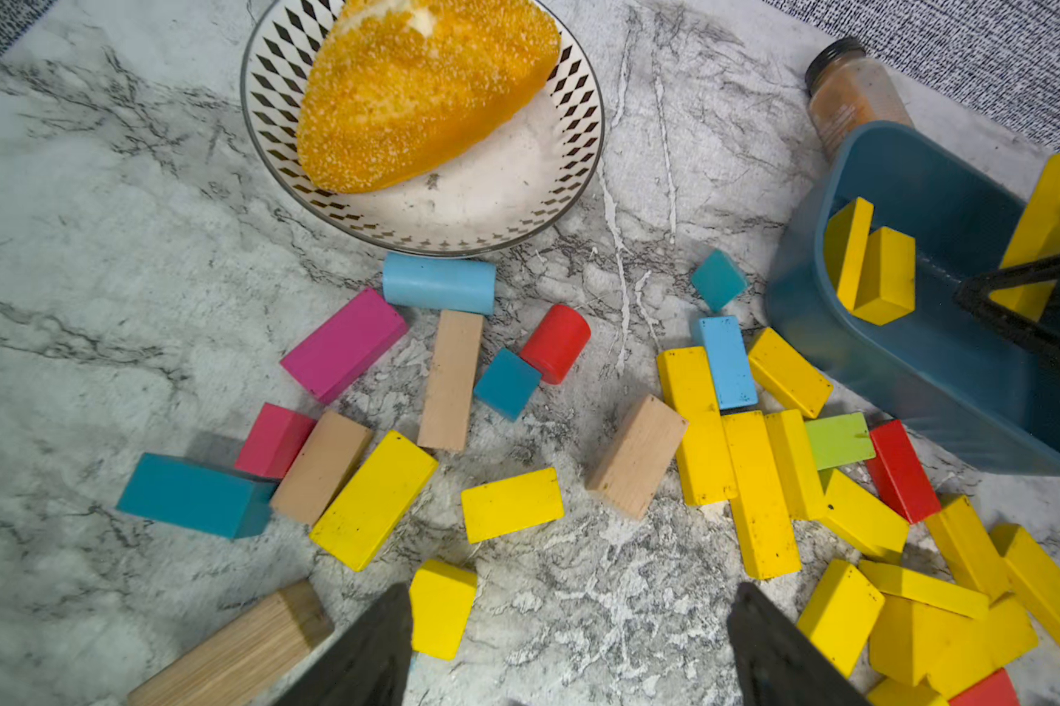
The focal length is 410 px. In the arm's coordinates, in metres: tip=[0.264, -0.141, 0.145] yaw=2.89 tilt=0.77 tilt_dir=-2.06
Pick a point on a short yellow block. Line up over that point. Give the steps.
Short yellow block: at (441, 609)
Where the gripper would land: (510, 538)
Error right in the picture ≈ -0.033 m
Error up in the picture ≈ -0.024 m
Picture right, in the arm's axes = (cos(yaw), sin(yaw)) = (cos(2.89), sin(2.89)) = (-0.969, 0.249)
Picture up, in the arm's axes = (-sin(yaw), cos(yaw)) = (-0.249, -0.969)
Move = error right * picture right + error up * picture up = -0.033 * (-0.969, 0.249) + (-0.024) * (-0.249, -0.969) = (0.038, 0.015) m
New position = tip + move = (0.264, -0.141) + (0.038, 0.015) = (0.302, -0.126) m
Length of the move = sqrt(0.038^2 + 0.015^2) = 0.041 m
Lined up before the move (within 0.02 m)? 0.041 >= 0.02, so no
